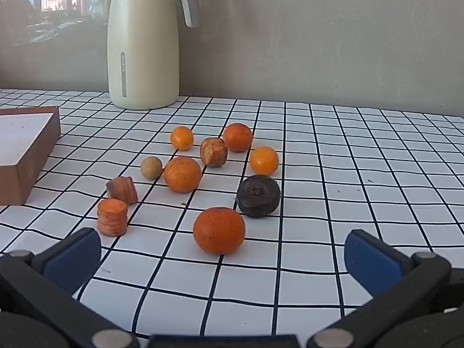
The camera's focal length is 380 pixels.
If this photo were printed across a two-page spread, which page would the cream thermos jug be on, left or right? left
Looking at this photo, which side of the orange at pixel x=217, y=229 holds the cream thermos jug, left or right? left
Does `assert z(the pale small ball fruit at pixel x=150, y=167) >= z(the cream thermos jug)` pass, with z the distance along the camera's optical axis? no
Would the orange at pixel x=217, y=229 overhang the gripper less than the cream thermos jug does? yes
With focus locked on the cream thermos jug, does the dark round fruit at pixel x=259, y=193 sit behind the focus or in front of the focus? in front of the focus
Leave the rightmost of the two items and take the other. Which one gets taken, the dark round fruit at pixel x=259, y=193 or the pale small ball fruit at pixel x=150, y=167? the pale small ball fruit
